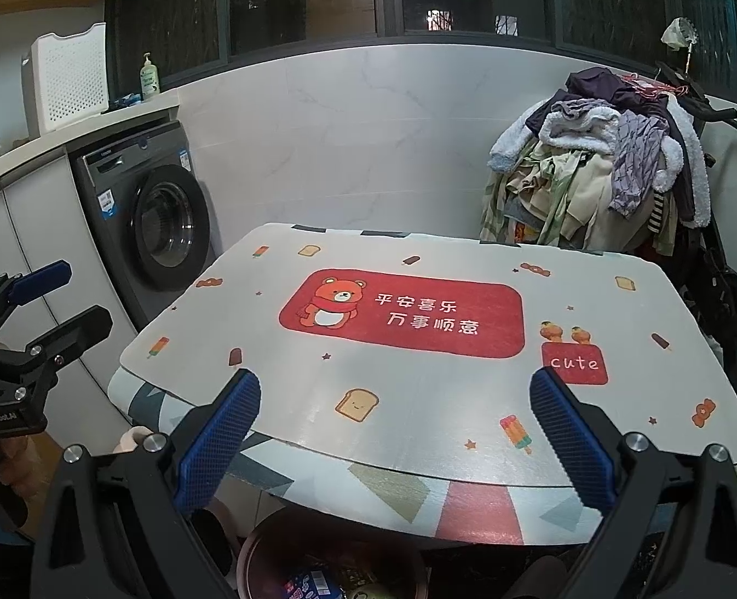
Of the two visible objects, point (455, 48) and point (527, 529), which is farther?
point (455, 48)

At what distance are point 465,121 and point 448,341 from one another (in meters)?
1.03

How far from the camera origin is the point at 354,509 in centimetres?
29.0

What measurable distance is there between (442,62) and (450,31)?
223 millimetres

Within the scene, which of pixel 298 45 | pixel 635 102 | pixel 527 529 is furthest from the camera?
pixel 298 45

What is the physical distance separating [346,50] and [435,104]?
40.5 centimetres

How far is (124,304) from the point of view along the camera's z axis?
965 mm

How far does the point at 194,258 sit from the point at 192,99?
0.69 m

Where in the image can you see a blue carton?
[311,593]

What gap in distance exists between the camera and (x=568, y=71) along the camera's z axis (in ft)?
3.04

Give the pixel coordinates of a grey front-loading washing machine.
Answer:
[147, 224]

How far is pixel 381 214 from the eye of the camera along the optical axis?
1382mm

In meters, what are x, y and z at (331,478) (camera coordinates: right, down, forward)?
(-0.041, 0.187, 0.317)

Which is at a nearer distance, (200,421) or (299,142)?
(200,421)

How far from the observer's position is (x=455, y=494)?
0.28 metres

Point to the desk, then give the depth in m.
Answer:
[506,508], 0.261 m

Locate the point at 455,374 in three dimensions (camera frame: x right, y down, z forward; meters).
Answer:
(0.109, 0.096, 0.409)

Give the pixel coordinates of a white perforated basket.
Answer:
[70, 84]

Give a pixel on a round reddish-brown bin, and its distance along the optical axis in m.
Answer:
(254,547), 0.373 m

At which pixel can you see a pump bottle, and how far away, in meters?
(148,74), 1.029 meters

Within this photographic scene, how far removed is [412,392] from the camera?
39.6 cm

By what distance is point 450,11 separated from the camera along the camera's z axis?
99.3 centimetres

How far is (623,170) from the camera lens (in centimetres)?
64.5
